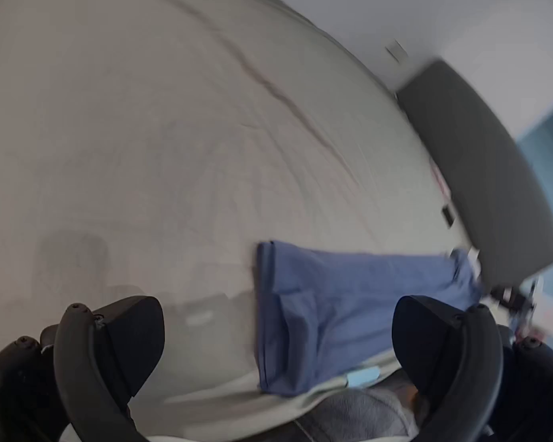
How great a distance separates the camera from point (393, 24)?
89.0cm

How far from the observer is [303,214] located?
236 mm

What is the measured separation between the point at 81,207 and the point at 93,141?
0.051 metres

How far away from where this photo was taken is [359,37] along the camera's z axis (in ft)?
3.307

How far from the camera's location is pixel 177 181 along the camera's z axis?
6.18 inches

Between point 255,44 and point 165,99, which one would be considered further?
point 255,44

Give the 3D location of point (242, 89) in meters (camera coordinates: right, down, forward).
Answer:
(-0.044, -0.167, 0.256)

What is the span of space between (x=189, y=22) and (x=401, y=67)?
156.1 cm

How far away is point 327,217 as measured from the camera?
0.262m

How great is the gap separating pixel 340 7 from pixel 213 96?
4.252 feet

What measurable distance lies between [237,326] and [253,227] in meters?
0.080

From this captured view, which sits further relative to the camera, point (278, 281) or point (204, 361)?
point (278, 281)

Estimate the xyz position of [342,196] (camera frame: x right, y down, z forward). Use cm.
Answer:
(9.2, -3.3, 30.5)

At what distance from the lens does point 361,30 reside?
963 mm

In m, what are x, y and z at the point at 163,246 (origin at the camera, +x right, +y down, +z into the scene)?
(-0.073, 0.018, 0.134)

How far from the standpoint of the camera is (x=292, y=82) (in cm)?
36.3

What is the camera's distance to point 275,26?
501 mm

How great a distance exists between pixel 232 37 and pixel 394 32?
132.8cm

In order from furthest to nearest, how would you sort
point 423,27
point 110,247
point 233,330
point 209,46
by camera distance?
point 423,27 > point 209,46 > point 233,330 > point 110,247

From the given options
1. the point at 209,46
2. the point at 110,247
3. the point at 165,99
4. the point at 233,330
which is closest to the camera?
the point at 110,247

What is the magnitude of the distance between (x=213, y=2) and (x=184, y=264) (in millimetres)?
563

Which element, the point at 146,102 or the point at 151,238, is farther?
the point at 146,102

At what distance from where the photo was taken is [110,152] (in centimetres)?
12.7
